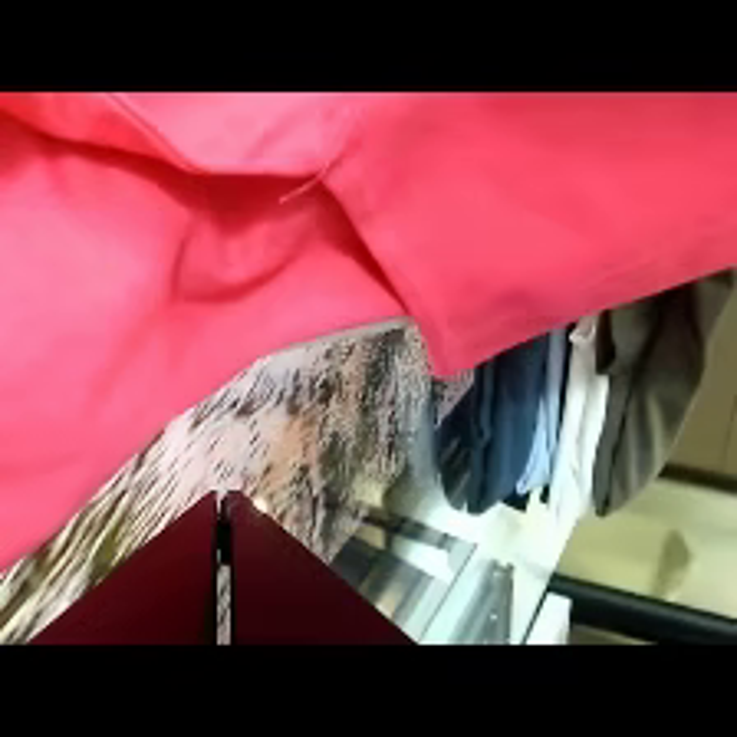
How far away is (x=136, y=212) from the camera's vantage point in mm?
210

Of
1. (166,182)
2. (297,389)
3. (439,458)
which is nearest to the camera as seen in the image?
(166,182)

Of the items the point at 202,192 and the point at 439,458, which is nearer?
the point at 202,192

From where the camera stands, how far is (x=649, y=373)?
49.4 cm

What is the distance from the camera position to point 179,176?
0.218m

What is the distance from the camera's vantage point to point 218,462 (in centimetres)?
27.4

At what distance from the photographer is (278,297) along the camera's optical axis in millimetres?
262

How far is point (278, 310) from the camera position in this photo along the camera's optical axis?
0.262 m

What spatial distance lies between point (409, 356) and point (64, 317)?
214 mm

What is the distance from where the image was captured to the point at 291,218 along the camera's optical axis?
10.33 inches

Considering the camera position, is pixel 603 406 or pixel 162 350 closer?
pixel 162 350

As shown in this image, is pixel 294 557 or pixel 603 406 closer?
pixel 294 557

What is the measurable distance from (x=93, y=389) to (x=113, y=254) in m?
0.036

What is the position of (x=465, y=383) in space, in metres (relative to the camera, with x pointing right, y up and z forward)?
(0.070, -0.001, 0.446)

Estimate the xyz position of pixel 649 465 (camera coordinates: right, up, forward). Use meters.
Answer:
(0.199, -0.055, 0.510)

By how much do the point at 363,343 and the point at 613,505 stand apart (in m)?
0.276

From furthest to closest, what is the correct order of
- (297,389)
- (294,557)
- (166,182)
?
(297,389)
(166,182)
(294,557)

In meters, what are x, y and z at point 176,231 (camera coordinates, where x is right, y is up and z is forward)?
(-0.046, 0.042, 0.222)

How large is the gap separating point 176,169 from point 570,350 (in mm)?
356

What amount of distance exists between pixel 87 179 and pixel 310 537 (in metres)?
0.196

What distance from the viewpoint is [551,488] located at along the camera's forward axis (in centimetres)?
54.6

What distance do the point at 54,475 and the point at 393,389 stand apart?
202 millimetres

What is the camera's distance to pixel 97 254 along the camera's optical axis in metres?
0.201
